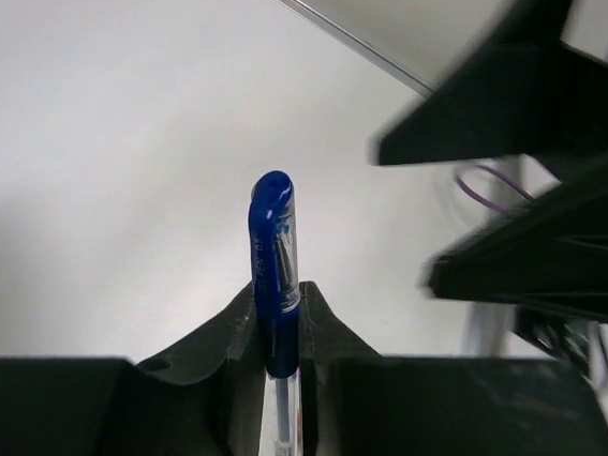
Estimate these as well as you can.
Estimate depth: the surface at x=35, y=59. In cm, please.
39.7 centimeters or so.
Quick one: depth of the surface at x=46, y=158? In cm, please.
35.6 centimeters.
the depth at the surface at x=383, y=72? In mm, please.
615 millimeters, roughly.
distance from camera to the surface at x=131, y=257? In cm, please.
I'd estimate 34.6 centimeters.
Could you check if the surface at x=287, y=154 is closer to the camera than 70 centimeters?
Yes.
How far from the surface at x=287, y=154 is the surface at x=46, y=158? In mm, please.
Just about 233 millimeters.
